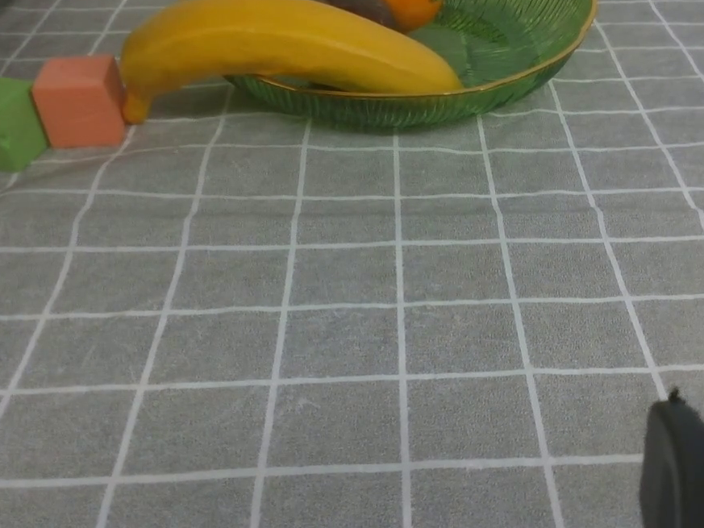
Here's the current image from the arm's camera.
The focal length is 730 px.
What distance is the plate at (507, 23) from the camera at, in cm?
49.2cm.
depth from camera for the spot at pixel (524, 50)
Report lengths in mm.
468mm.
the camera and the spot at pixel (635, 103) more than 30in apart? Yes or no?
No.
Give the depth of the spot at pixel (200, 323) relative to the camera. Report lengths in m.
0.304m.
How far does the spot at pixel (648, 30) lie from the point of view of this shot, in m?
0.493m.
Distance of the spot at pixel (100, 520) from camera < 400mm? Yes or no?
Yes.
